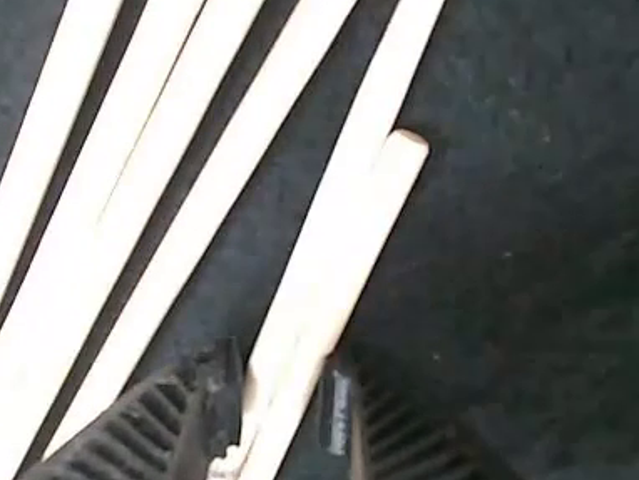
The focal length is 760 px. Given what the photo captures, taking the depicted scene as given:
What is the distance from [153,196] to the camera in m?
0.116

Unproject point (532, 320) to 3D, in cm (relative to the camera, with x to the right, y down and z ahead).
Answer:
(3.3, 1.3, 12.1)

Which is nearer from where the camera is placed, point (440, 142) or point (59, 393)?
point (440, 142)

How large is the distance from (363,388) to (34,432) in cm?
6.7

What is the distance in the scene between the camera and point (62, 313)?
12.8 cm

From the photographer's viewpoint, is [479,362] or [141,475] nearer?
[141,475]

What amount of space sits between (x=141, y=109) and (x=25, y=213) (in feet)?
0.090

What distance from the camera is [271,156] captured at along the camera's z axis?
0.368 ft

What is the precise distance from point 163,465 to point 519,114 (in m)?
0.067

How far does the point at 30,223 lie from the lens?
0.397 ft

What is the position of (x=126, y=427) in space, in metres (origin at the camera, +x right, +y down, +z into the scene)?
(-0.027, 0.026, 0.104)

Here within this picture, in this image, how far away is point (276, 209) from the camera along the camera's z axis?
116 millimetres

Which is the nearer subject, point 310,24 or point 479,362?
point 310,24

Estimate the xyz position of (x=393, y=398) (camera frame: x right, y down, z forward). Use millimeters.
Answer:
(11, 23, 111)

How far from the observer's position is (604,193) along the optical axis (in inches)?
4.36

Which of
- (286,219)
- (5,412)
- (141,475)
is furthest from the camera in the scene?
(5,412)

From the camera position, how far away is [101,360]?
13.2cm

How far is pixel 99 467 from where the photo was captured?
3.82 inches

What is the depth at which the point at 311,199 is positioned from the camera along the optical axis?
4.50 inches

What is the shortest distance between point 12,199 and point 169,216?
0.083 feet

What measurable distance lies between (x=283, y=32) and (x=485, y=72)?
0.028 m

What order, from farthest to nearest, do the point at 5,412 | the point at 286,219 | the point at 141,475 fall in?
1. the point at 5,412
2. the point at 286,219
3. the point at 141,475
